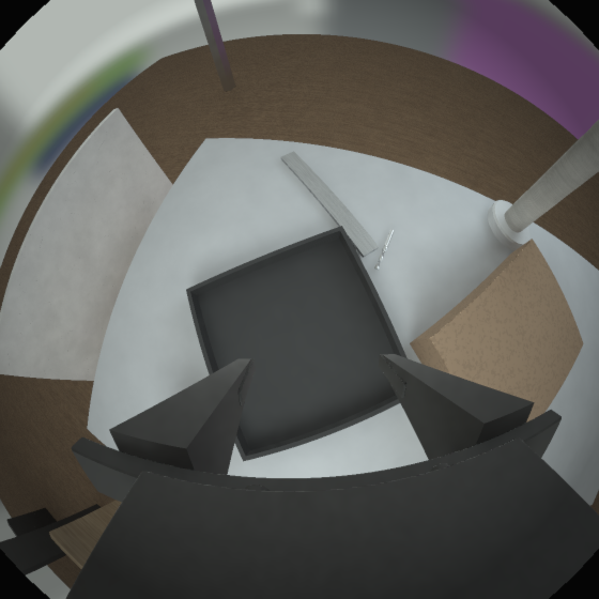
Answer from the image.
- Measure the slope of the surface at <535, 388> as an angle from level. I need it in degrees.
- 0°.
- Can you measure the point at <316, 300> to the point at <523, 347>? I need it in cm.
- 26.2 centimetres.
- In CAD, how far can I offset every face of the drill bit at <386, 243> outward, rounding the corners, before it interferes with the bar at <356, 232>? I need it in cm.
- 0.5 centimetres.
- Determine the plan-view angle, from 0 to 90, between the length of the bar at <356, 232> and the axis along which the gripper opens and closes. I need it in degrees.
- 60°.
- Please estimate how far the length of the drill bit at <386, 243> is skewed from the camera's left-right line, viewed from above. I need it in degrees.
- 63°.
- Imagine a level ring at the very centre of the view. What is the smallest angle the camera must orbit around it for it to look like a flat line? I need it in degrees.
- 74°.
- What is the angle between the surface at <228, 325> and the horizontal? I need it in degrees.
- 0°.
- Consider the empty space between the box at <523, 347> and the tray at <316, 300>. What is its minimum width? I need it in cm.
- 1.8 centimetres.
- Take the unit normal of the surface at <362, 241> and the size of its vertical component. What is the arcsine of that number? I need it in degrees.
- 89°.
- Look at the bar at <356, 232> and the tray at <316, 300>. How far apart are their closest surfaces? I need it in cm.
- 0.5 centimetres.
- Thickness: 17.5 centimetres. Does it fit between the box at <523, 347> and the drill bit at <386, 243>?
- No.
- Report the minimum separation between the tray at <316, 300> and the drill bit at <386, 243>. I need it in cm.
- 1.8 centimetres.
